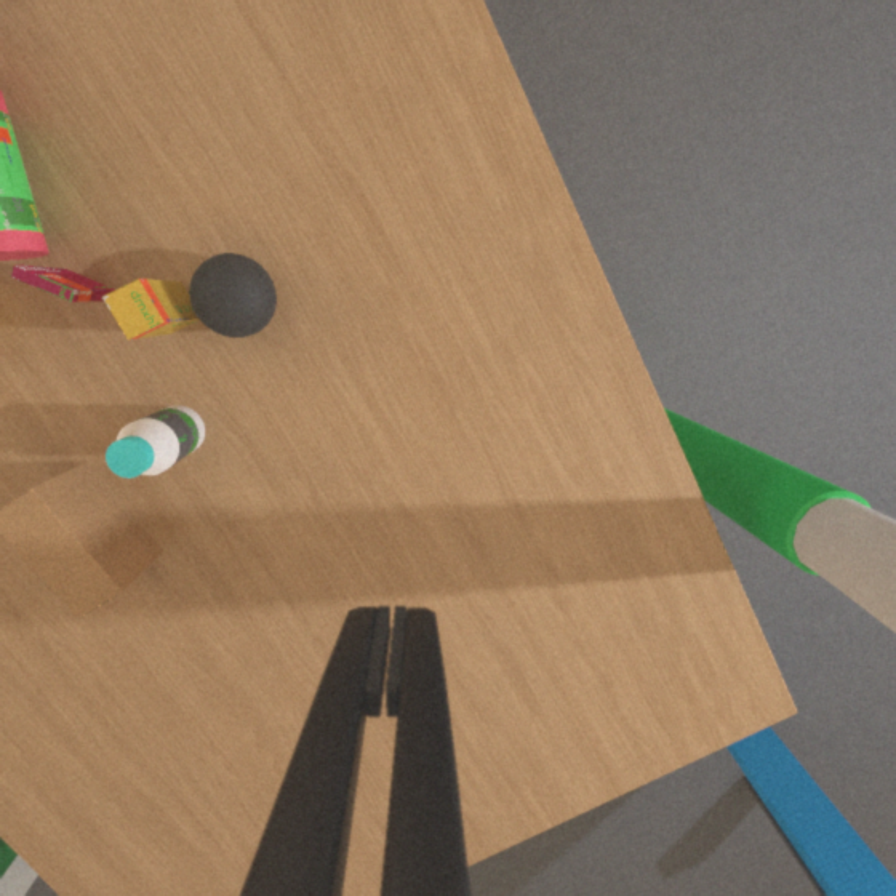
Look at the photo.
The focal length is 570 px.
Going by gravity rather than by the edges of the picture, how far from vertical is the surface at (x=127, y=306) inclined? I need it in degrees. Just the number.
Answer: 90
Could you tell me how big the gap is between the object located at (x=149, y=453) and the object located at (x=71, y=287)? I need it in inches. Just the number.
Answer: 4
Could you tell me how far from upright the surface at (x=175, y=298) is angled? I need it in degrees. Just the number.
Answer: 0
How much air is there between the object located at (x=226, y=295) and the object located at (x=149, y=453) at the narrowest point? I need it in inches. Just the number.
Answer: 3
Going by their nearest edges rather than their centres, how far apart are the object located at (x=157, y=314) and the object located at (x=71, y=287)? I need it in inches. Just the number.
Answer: 1
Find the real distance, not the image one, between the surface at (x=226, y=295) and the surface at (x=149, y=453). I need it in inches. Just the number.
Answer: 5
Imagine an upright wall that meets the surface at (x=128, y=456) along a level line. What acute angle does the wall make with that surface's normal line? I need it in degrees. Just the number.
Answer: 0
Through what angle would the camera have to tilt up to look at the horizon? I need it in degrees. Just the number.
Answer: 75
